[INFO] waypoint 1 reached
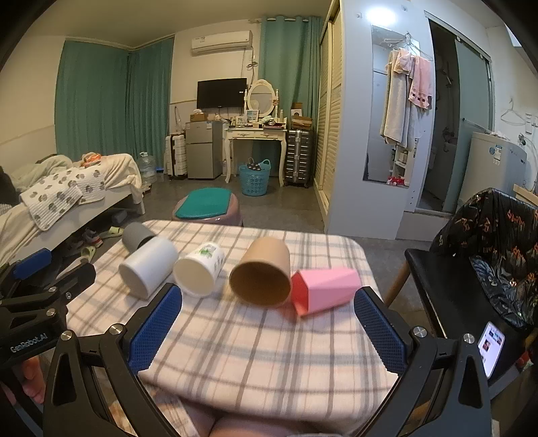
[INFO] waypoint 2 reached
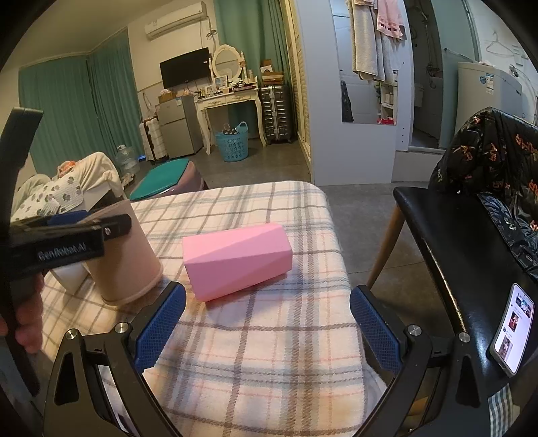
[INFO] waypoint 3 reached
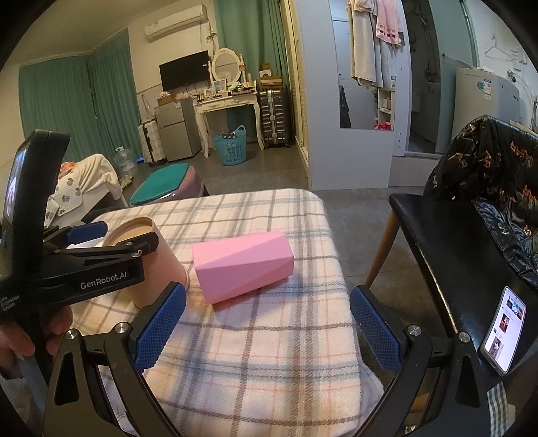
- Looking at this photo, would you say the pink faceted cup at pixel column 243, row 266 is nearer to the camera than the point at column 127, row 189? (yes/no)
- yes
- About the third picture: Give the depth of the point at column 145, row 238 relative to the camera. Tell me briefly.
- The depth is 16 cm.
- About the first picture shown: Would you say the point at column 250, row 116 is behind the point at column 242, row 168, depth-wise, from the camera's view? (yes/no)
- yes
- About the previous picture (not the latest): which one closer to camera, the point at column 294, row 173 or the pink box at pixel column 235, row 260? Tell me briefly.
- The pink box at pixel column 235, row 260, it seems.
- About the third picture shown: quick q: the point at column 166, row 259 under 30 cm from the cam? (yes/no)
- yes
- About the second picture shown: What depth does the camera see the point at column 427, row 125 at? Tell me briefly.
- 175 cm, roughly.
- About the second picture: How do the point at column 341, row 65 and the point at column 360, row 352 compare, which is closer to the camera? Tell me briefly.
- The point at column 360, row 352 is closer.
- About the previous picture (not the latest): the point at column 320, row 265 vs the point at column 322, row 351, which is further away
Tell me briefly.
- That would be the point at column 320, row 265.
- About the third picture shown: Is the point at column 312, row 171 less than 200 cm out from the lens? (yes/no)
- yes
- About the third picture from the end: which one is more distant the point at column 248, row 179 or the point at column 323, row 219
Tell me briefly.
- I think the point at column 248, row 179.
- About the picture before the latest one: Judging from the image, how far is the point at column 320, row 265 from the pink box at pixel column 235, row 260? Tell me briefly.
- 10 cm
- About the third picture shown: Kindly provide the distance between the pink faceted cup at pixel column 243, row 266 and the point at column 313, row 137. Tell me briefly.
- Close to 120 cm.
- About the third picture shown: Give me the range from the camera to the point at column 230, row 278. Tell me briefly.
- Maybe 19 cm.
